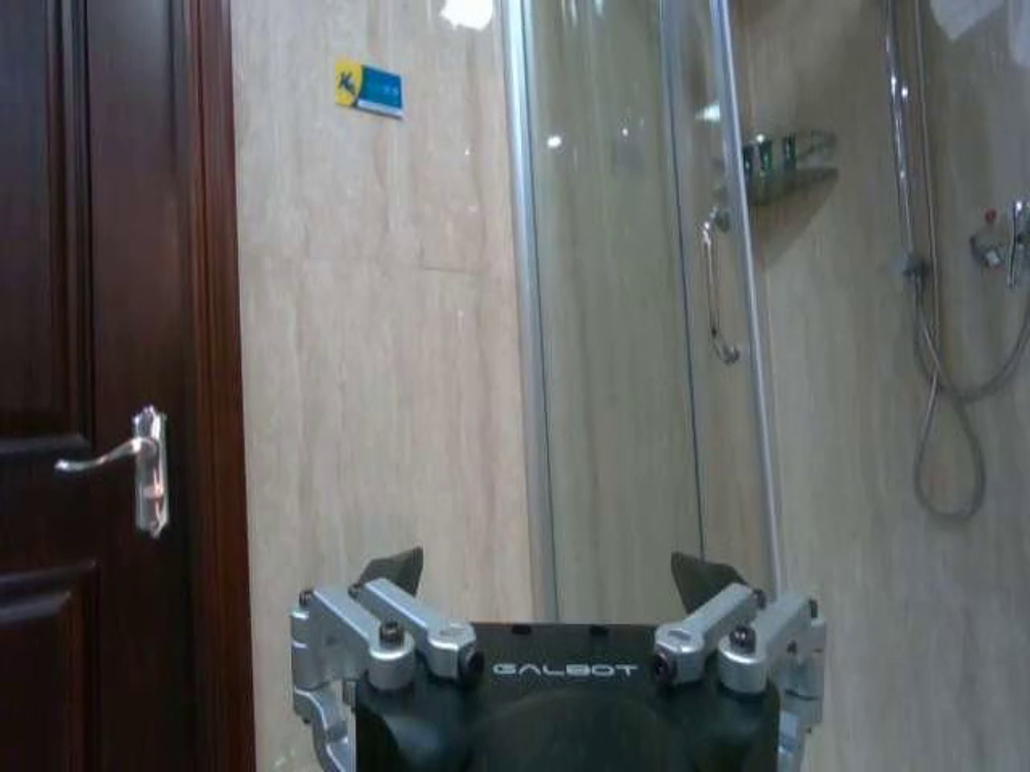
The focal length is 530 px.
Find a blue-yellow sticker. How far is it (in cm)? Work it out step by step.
Position in the image: (370, 89)
Edges: (335, 80), (401, 95)
Size in the image = √((401 − 335)² + (95 − 80)²) = 68 px
Real size ≈ 11.5 cm
Depth = focal length × real size ÷ size in the image = 530 × 11.5 ÷ 68 = 89.6 cm
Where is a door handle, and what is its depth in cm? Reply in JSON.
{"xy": [148, 449], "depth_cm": 78.6}
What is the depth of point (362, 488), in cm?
86.9
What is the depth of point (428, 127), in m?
0.988
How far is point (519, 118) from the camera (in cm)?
108.1
